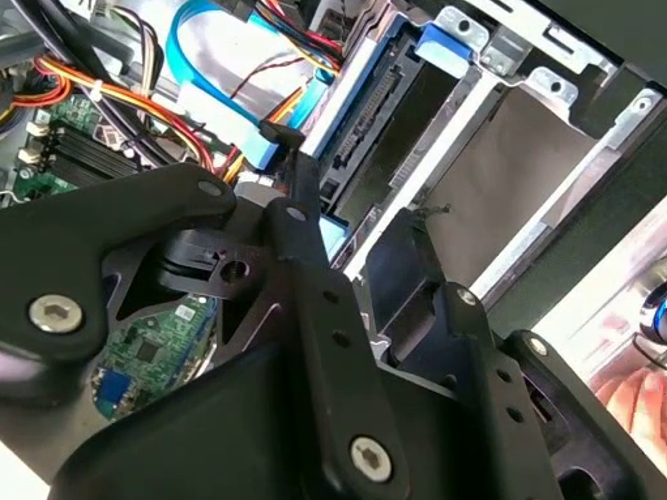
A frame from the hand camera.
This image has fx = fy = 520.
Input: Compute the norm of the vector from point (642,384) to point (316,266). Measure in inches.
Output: approximately 15.5 inches
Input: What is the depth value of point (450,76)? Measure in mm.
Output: approximately 170 millimetres
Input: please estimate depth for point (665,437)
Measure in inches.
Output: approximately 15.5 inches
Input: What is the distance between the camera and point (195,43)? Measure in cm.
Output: approximately 31.1 centimetres
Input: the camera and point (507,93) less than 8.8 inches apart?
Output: no
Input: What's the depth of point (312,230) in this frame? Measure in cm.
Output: approximately 11.2 centimetres
